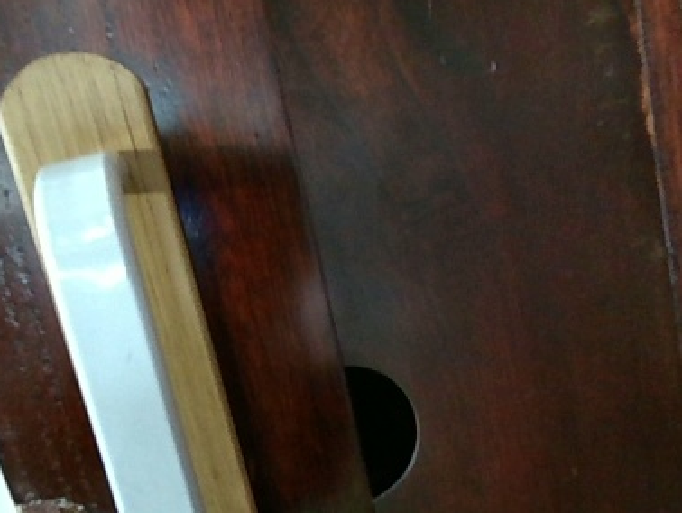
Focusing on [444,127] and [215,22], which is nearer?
[215,22]

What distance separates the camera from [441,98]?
0.629 ft

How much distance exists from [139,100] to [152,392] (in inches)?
2.28

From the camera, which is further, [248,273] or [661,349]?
[661,349]

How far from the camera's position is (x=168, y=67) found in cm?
14.1

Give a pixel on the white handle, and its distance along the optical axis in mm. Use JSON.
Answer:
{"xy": [125, 421], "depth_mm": 114}

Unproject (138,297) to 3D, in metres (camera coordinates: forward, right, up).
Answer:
(0.112, -0.033, -0.007)

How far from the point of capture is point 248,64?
14.3cm

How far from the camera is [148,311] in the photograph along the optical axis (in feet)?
0.373

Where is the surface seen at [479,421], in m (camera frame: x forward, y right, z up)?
(0.204, 0.039, -0.048)

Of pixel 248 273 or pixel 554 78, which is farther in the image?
pixel 554 78

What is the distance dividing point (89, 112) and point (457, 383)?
0.406 feet

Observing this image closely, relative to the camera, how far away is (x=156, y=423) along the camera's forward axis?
0.375ft

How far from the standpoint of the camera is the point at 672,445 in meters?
0.215

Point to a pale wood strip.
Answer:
(186, 403)

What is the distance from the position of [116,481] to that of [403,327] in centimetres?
10.1

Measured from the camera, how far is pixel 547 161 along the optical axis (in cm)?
19.9

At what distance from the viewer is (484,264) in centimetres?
19.9
